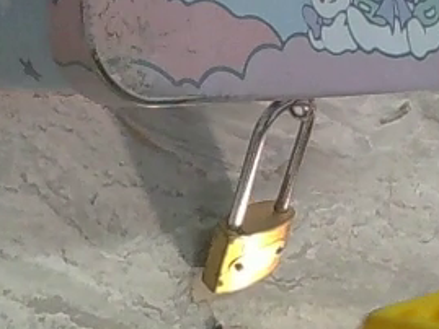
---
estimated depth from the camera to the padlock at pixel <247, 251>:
8 in
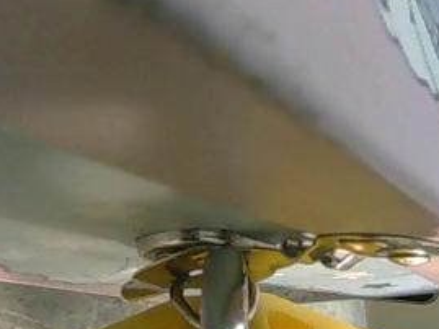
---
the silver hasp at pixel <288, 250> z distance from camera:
3 in
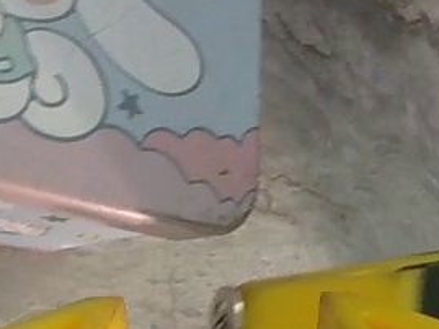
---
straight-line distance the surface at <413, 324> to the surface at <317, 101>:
9 in
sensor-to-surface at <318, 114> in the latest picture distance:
12 in
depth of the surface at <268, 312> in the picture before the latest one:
3 in
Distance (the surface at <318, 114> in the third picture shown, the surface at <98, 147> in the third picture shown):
8 in
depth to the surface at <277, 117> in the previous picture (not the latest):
2 in
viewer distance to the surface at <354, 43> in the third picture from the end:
6 in
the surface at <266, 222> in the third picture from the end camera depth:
8 in
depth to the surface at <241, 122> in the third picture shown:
6 in
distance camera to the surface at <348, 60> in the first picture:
6 in
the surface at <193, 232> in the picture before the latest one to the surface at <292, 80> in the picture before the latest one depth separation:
1 in
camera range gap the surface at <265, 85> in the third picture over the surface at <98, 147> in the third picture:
6 in
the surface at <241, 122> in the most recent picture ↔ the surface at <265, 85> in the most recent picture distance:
5 in
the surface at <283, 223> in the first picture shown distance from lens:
8 in
